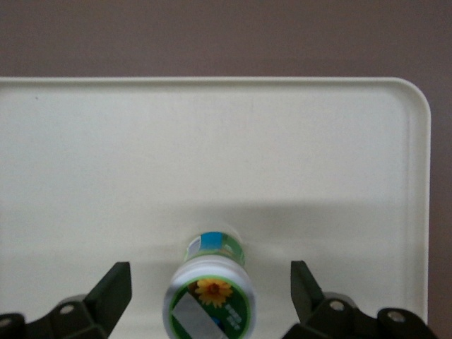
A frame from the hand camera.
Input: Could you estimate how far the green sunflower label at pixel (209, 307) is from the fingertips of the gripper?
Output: 2.4 cm
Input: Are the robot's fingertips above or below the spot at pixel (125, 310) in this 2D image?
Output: above
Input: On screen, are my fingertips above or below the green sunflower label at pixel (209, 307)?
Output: above
